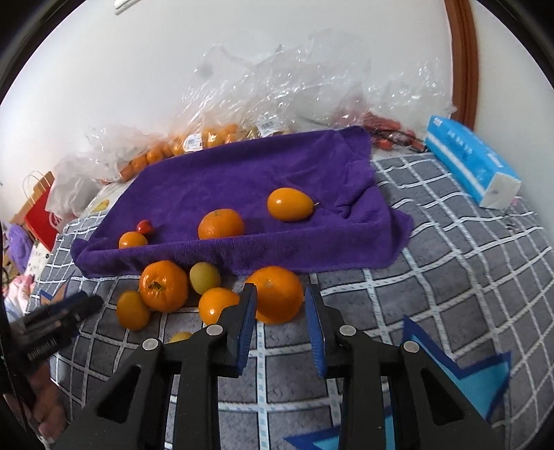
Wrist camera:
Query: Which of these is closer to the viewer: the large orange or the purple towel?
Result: large orange
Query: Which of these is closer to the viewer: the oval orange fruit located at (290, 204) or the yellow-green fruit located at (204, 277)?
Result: yellow-green fruit
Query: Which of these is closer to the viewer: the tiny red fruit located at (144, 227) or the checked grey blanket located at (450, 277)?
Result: checked grey blanket
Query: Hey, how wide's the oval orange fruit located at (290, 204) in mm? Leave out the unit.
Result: 31
